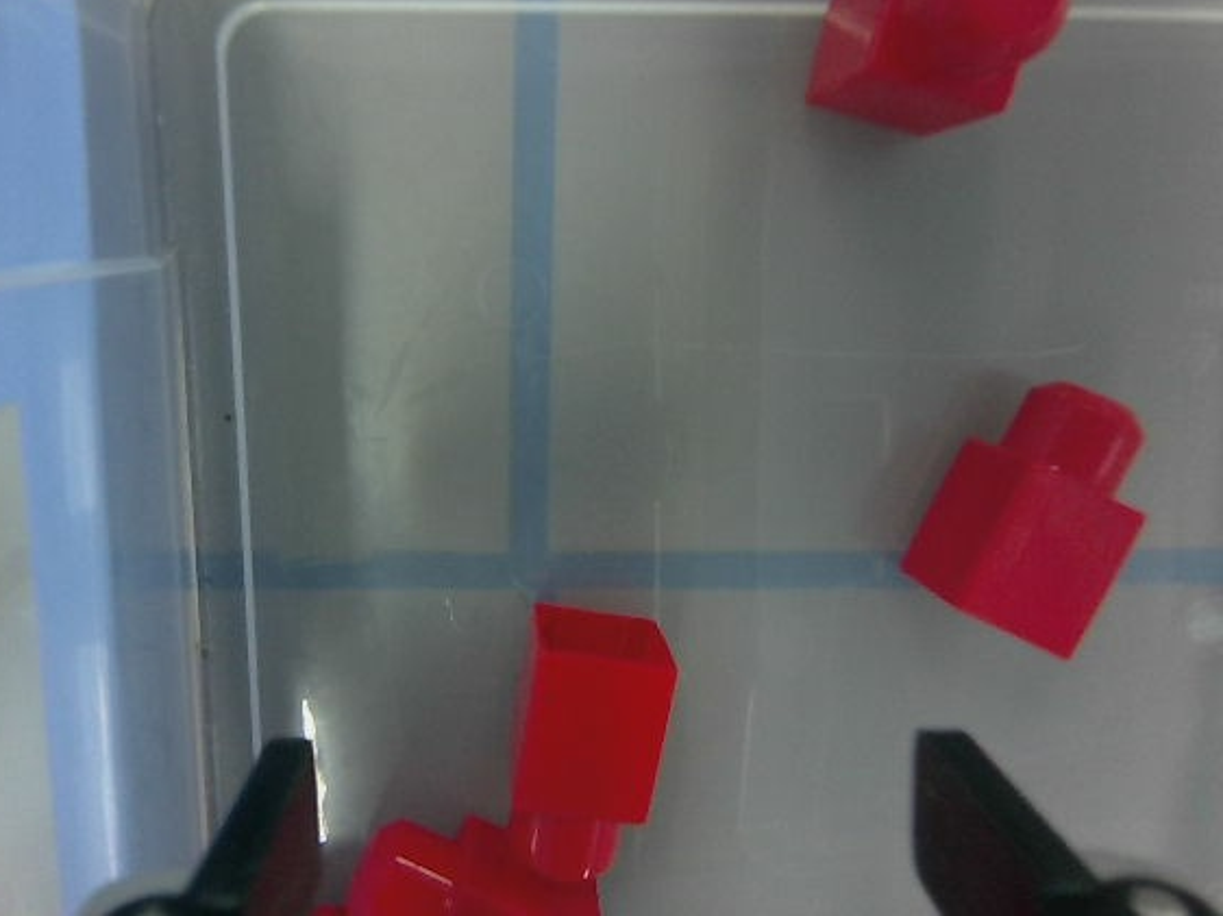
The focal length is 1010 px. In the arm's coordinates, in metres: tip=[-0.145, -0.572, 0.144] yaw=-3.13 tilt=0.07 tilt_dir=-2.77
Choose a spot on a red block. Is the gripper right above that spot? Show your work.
Red block: pixel (593, 710)
Where the gripper would land: (549, 560)
Error right in the picture ≈ 0.008 m
Error up in the picture ≈ -0.028 m
Picture right, in the arm's axes = (cos(yaw), sin(yaw)) = (cos(-3.13), sin(-3.13)) = (-1.000, -0.012)
Picture up, in the arm's axes = (-sin(yaw), cos(yaw)) = (0.012, -1.000)
Move = error right × picture right + error up × picture up = 0.008 × (-1.000, -0.012) + (-0.028) × (0.012, -1.000) = (-0.008, 0.028) m
Target = tip + move = (-0.145, -0.572) + (-0.008, 0.028) = (-0.153, -0.544) m
Length of the move = √((-0.008)² + 0.028²) = 0.029 m
Lined up (within 0.02 m)? 0.029 ≥ 0.02, so no
